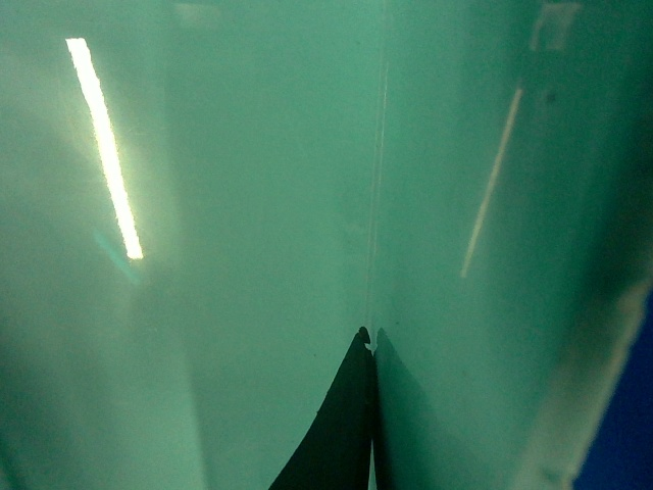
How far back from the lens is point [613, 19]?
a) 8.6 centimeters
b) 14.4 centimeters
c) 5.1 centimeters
c
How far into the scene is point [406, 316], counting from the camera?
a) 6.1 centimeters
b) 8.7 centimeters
b
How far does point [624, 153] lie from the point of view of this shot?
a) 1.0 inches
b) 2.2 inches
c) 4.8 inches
b
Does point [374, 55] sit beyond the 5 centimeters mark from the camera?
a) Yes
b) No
a
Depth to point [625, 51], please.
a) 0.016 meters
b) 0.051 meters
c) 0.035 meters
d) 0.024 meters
b
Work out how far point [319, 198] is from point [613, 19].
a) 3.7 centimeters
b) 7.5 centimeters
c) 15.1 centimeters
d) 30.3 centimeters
b
